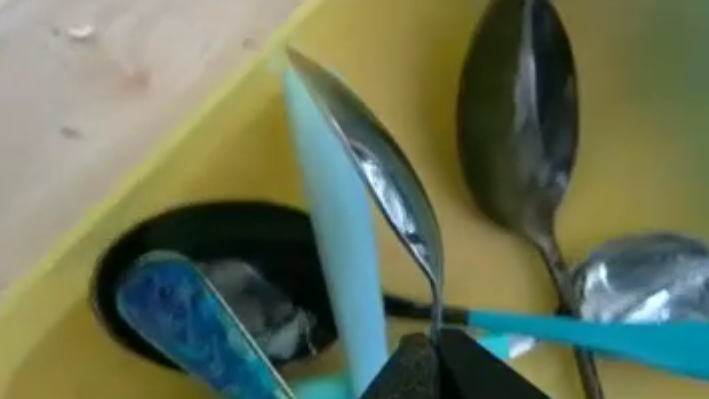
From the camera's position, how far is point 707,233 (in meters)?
0.226

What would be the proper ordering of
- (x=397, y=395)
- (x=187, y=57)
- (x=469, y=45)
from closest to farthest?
(x=397, y=395)
(x=187, y=57)
(x=469, y=45)

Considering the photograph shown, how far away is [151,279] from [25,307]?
35mm

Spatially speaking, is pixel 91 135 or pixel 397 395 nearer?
pixel 397 395

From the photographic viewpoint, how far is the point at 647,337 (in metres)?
0.185

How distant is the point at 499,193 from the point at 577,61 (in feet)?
0.204

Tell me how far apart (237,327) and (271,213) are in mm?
26

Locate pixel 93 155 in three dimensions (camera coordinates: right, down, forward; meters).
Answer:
(-0.060, -0.010, 0.151)

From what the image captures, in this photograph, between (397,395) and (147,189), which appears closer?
(397,395)

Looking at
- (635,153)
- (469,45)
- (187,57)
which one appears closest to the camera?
(187,57)

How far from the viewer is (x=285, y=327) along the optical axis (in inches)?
5.77

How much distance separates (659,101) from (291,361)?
14.2 centimetres

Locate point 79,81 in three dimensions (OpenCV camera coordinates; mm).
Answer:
(-63, -27, 152)

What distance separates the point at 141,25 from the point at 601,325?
0.480ft

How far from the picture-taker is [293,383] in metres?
0.152

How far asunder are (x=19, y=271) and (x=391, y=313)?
0.089m

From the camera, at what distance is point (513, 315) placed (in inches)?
7.07

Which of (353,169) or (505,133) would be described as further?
(505,133)

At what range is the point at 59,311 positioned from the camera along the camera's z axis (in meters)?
0.145

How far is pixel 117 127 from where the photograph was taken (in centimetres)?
15.4

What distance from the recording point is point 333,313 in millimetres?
150

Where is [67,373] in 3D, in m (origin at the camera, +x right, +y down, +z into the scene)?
(-0.065, 0.039, 0.145)

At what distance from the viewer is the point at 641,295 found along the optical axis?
0.616 feet
